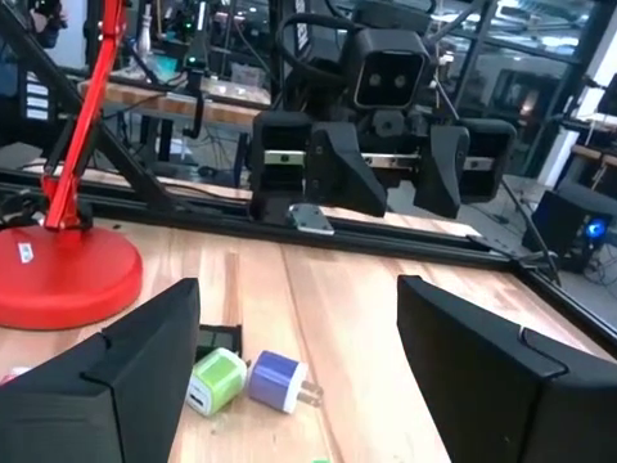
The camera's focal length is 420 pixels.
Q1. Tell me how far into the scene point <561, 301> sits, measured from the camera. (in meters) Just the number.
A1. 0.560

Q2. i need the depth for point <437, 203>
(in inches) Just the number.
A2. 10.7

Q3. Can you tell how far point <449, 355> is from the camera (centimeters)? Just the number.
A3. 8.4

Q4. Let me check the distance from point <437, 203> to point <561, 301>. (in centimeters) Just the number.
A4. 38.8

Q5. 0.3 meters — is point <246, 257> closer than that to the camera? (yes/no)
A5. no

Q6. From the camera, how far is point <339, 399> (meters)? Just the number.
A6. 0.320

